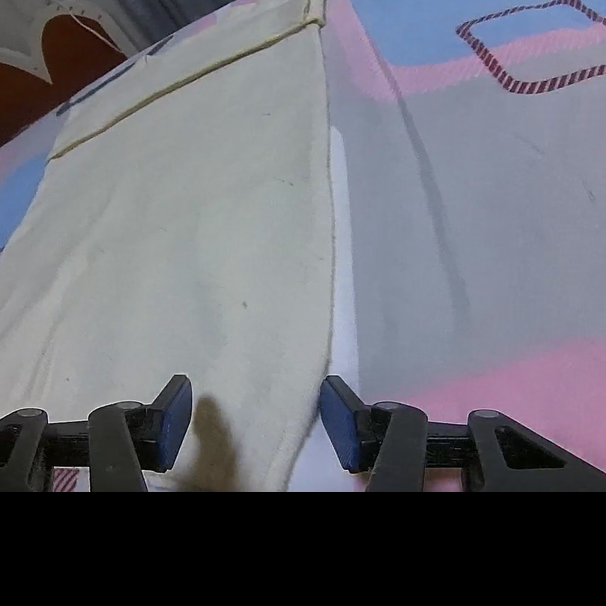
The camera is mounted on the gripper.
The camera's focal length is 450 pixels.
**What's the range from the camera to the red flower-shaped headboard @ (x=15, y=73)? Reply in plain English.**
Depth: 57.7 inches.

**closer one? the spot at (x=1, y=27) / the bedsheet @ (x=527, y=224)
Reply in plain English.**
The bedsheet @ (x=527, y=224) is closer to the camera.

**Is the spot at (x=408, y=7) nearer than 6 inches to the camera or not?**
no

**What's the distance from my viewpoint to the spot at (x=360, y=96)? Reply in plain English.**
It's about 10.6 inches away.

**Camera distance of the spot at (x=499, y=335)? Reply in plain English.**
Close to 5.7 inches.

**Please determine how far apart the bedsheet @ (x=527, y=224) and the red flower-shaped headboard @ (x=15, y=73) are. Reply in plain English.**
The distance is about 76.3 inches.

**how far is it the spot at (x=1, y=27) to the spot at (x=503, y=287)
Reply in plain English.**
Close to 76.6 inches.

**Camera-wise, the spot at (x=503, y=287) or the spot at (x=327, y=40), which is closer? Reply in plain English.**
The spot at (x=503, y=287) sits closer.

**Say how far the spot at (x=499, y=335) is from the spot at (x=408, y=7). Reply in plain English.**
~11.3 inches

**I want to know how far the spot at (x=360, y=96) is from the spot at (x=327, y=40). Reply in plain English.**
Approximately 4.1 inches.

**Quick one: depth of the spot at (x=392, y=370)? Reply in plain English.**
6.0 inches.

